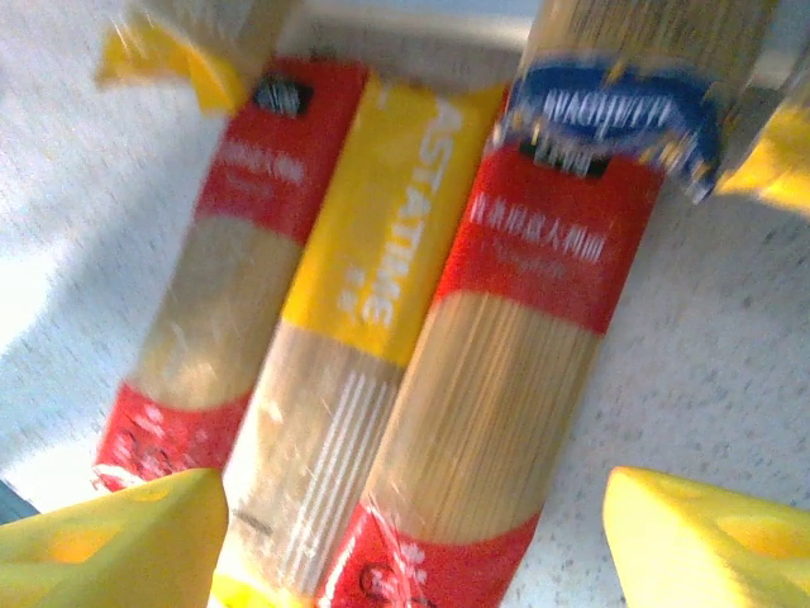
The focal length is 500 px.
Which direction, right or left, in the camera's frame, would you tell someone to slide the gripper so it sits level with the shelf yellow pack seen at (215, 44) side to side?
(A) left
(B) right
(A) left
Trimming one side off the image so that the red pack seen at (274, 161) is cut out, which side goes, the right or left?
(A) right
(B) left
(B) left
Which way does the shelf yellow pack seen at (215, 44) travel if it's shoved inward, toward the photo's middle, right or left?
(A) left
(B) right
(B) right
